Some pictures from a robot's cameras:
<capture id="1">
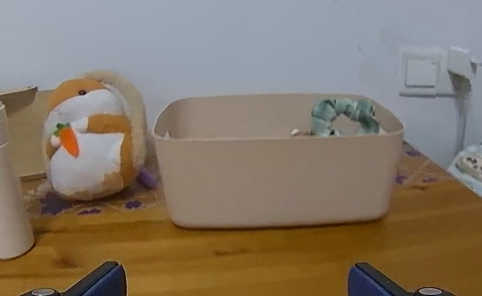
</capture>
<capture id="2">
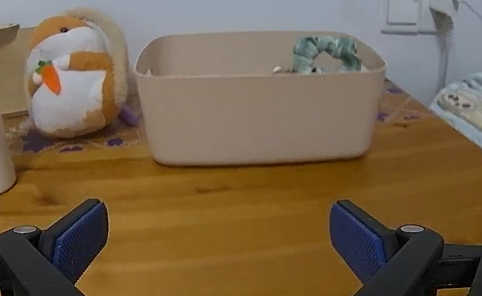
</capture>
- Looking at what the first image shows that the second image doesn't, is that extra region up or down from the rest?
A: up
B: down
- A
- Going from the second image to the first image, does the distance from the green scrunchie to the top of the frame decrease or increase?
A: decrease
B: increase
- B
